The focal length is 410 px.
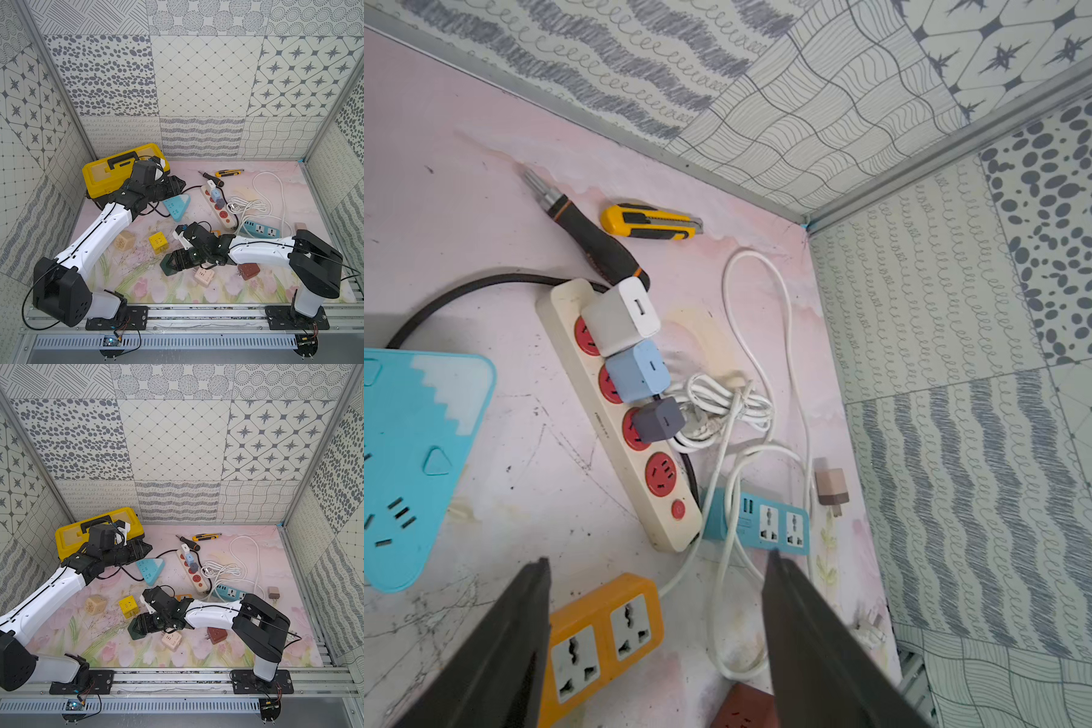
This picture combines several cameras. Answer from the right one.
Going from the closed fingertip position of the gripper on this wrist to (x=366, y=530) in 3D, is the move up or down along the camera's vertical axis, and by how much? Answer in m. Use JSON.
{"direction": "down", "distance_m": 0.037}

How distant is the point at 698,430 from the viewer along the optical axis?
1.402 ft

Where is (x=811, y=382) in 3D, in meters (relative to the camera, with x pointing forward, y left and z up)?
(0.689, -0.126, -0.026)

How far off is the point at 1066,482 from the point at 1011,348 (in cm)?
17.9

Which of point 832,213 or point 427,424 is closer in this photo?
point 427,424

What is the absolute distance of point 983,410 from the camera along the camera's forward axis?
70.2 cm

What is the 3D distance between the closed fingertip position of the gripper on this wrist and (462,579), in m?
0.249

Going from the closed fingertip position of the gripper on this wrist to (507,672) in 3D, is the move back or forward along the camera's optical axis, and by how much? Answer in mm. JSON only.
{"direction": "back", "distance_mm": 28}

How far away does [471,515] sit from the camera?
269 mm

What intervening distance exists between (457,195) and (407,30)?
15.5cm

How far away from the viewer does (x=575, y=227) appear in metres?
0.370

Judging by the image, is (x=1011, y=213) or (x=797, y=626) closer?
(x=797, y=626)

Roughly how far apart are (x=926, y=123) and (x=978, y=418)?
0.425 metres

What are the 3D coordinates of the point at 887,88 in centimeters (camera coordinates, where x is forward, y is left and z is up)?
(57.0, -20.2, 33.7)

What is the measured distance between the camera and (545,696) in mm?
257

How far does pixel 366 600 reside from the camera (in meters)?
0.215

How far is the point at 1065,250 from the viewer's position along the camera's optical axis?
0.647 metres

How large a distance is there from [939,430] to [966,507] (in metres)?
0.113

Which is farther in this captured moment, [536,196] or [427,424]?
[536,196]

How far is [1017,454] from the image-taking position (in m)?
0.675

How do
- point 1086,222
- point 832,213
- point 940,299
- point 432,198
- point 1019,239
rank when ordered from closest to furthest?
1. point 432,198
2. point 1086,222
3. point 1019,239
4. point 940,299
5. point 832,213

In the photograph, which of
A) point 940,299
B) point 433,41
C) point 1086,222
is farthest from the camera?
point 940,299

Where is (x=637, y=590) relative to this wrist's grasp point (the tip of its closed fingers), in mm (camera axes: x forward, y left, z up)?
(233, 59, -124)

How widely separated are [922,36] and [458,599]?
2.269 feet

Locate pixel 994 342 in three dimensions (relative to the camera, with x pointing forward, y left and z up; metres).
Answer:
(0.695, -0.390, 0.031)

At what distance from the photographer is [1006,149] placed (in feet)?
2.271

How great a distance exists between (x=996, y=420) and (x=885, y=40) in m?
0.514
